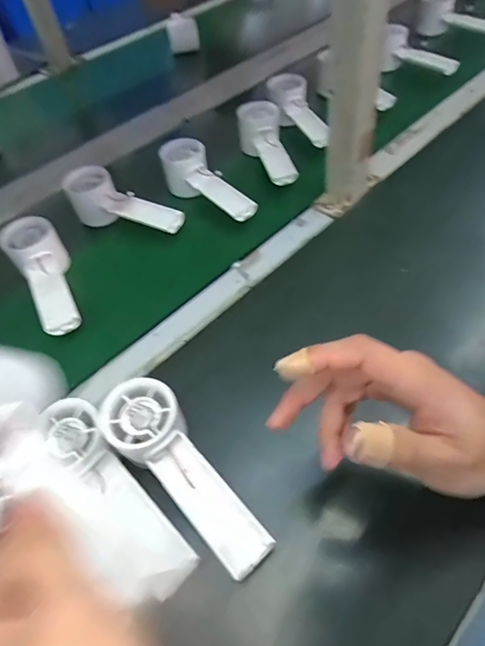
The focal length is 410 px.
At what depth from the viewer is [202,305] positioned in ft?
1.539

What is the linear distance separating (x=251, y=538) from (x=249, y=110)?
55.2cm

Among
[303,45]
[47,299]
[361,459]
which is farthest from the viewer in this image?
[303,45]

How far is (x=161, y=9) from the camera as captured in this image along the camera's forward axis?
1.268 meters

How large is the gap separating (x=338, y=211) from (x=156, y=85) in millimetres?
640

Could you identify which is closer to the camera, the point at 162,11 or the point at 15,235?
the point at 15,235

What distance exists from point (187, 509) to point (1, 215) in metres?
0.521

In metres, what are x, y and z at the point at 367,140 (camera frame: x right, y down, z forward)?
(0.142, -0.206, 0.470)

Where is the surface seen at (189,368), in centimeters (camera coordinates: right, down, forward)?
(-6.9, 6.0, 54.5)

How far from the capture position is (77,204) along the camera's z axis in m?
0.526

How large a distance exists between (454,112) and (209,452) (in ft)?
2.110

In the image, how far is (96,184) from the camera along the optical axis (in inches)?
20.60

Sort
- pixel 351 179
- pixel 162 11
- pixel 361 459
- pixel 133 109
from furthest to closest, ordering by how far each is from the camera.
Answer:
1. pixel 162 11
2. pixel 133 109
3. pixel 351 179
4. pixel 361 459

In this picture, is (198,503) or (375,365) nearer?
(375,365)

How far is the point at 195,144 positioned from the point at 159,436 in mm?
396

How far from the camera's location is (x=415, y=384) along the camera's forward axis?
207 mm

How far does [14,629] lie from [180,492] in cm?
16.3

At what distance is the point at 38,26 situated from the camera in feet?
2.744

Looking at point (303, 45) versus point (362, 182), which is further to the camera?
point (303, 45)

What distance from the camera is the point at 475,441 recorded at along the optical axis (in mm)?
209

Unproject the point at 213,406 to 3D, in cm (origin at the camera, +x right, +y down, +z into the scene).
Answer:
(-4.0, 11.3, 56.0)

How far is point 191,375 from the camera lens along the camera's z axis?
547 mm

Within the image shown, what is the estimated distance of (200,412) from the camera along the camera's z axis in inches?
21.86
